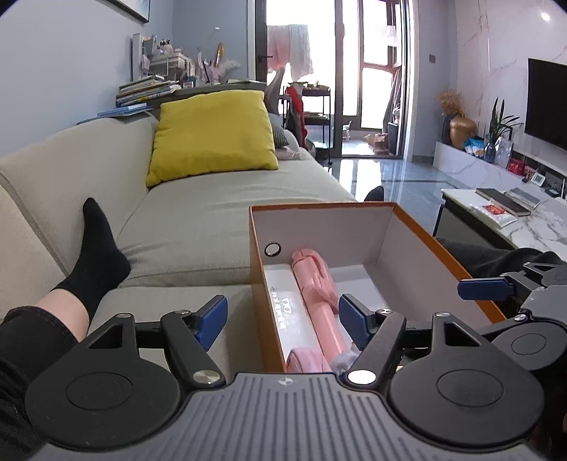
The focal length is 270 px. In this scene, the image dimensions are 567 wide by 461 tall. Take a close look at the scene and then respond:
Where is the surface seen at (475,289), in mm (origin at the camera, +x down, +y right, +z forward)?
(34, 134, 152)

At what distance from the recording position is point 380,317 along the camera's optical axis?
0.320 ft

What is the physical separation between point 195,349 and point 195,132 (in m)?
0.665

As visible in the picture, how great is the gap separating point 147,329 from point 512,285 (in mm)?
206

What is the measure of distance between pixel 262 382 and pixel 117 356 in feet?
0.144

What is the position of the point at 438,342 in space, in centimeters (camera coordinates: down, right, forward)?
(3.2, 4.8, 7.0)

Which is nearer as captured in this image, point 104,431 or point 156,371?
point 104,431

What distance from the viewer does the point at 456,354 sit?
6.2 centimetres

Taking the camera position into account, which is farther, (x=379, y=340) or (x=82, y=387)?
(x=379, y=340)

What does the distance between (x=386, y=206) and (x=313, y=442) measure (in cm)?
28.5

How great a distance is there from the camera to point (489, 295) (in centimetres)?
14.1

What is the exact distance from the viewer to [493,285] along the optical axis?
139 millimetres

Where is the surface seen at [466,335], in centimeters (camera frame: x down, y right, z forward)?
(3.2, 6.1, 7.1)

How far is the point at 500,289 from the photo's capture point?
0.133 meters

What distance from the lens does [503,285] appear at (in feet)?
0.433

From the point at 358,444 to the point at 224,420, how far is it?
0.092ft

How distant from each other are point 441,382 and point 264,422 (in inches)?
1.76

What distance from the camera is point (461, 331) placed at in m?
0.074

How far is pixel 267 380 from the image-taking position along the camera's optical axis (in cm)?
6.1

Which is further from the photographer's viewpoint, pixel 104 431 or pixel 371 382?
pixel 371 382

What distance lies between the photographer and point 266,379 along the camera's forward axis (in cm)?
6.1
